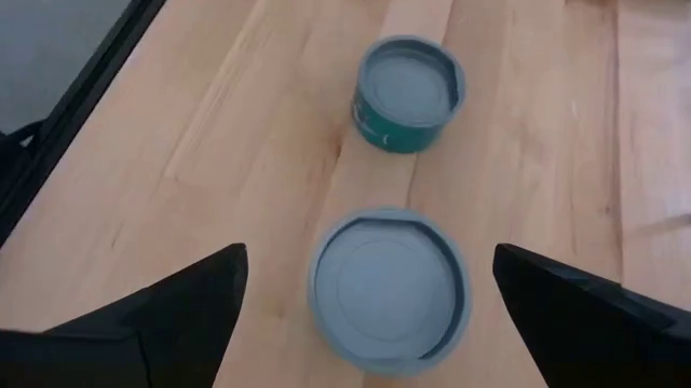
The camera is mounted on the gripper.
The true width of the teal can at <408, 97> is 2 inches.
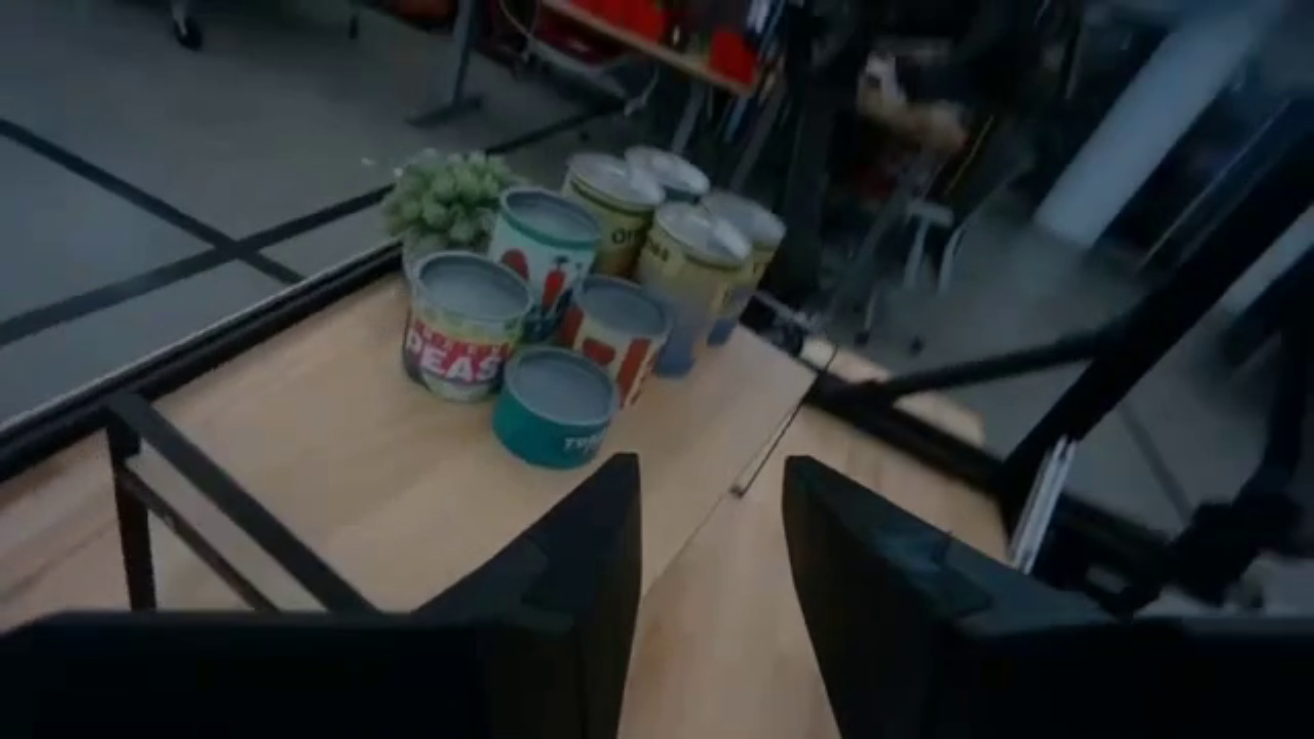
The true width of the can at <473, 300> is 2 inches.
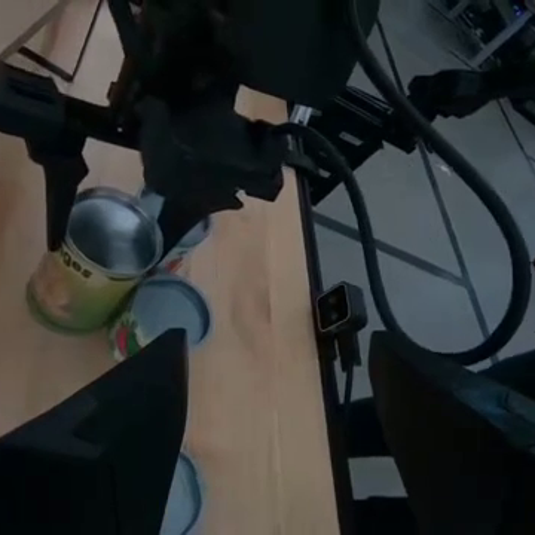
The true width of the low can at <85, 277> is 2 inches.
